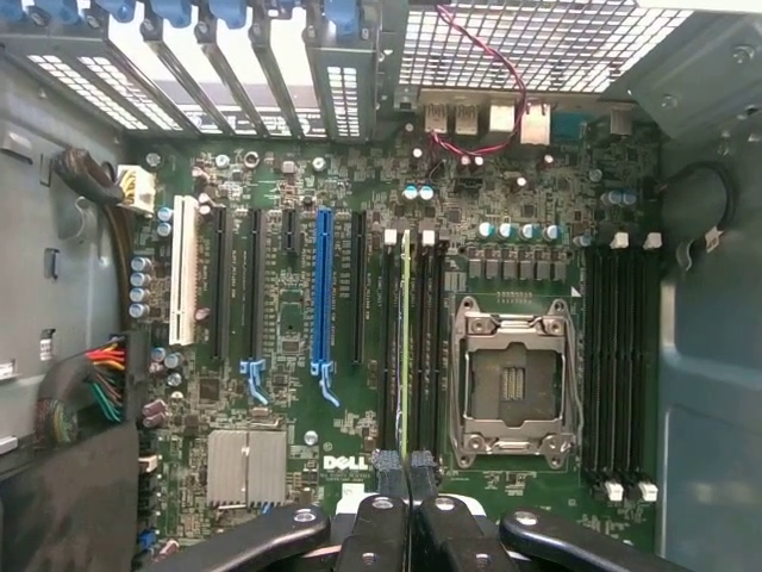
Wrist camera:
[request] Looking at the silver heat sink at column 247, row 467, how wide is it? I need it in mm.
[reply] 45 mm
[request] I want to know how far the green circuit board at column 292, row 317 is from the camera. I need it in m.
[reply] The camera is 0.285 m from the green circuit board at column 292, row 317.
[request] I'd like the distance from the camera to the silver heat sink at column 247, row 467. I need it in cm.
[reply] About 27.6 cm from the camera.
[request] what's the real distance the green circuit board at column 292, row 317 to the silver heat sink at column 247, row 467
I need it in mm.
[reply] That's roughly 93 mm.
